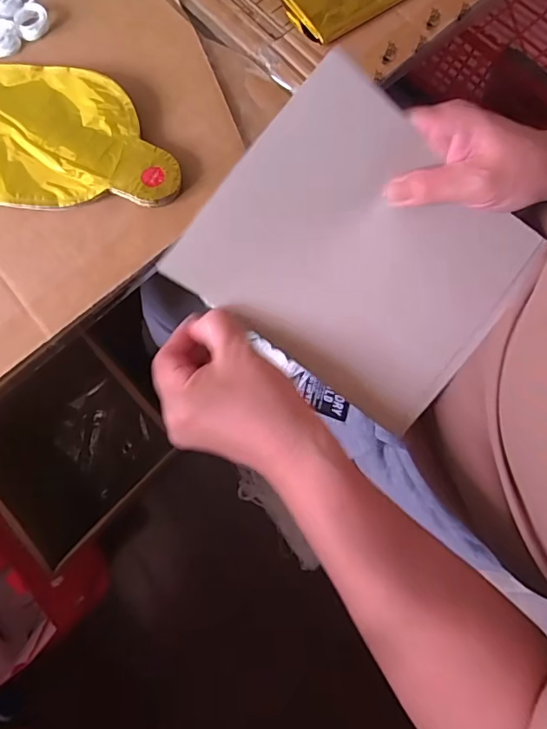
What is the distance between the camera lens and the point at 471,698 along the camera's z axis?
29.3 centimetres

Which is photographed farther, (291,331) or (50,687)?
(50,687)

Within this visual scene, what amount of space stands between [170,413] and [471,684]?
200mm

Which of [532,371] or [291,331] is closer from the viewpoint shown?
[532,371]

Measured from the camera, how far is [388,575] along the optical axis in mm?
305

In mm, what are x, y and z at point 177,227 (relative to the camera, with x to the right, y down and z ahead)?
(-66, -95, 317)

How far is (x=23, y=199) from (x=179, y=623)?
4.494 feet

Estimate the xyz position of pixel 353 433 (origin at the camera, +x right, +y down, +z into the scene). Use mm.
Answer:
(64, 48, 444)

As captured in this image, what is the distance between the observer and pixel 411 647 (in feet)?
0.985

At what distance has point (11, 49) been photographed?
31.4cm

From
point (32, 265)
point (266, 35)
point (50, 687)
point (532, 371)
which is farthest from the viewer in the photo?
point (50, 687)

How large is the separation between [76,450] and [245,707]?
31.06 inches

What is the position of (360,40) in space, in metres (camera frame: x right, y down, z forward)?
(0.070, -0.260, 0.351)

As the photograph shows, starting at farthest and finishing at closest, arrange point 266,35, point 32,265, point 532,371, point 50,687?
1. point 50,687
2. point 266,35
3. point 32,265
4. point 532,371

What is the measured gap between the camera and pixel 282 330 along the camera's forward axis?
0.335m

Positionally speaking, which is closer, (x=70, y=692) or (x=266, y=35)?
(x=266, y=35)

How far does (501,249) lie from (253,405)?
0.628ft

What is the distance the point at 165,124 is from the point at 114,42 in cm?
8.7

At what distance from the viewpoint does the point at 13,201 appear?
0.305m

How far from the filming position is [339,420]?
1.487ft

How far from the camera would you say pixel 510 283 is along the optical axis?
33.0 cm

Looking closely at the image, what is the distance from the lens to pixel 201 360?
0.330 m

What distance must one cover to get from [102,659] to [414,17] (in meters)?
1.435
